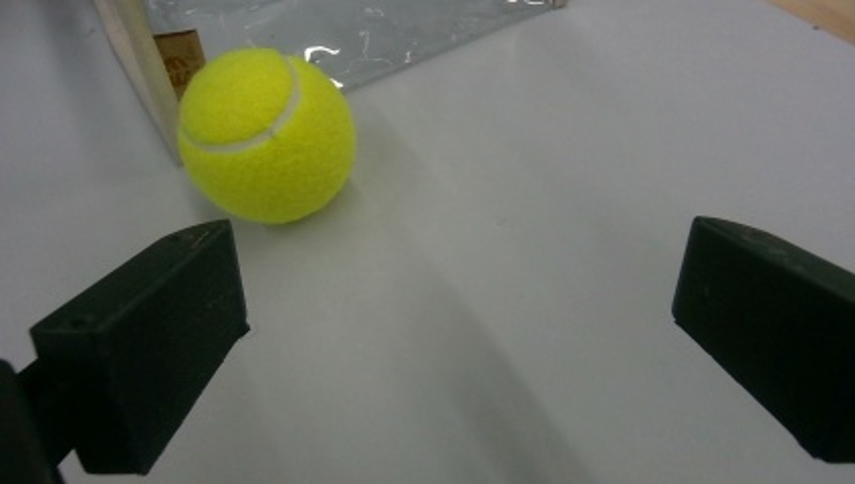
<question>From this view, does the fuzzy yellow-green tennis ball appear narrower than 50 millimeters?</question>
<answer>no</answer>
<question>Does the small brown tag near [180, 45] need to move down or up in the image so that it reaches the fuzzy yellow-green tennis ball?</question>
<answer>down</answer>
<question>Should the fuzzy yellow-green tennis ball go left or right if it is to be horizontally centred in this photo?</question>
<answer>right</answer>
